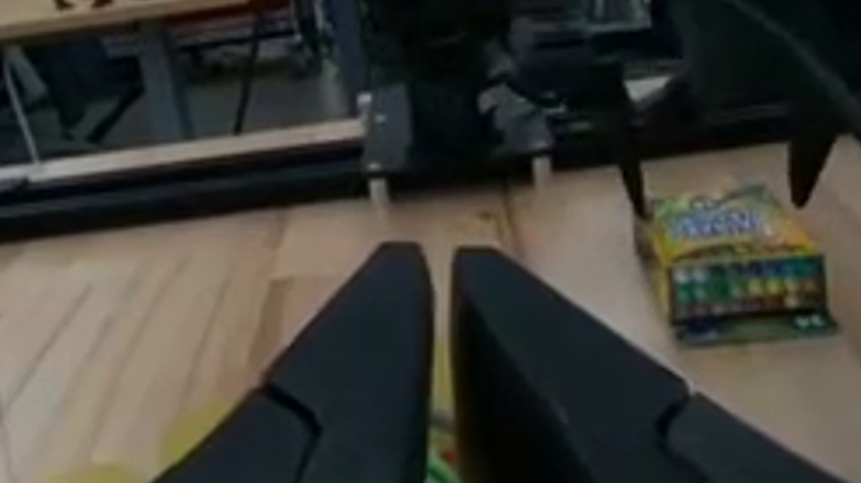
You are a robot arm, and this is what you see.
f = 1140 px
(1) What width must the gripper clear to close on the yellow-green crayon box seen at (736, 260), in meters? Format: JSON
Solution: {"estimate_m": 0.075}
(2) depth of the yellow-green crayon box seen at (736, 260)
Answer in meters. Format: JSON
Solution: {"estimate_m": 0.524}
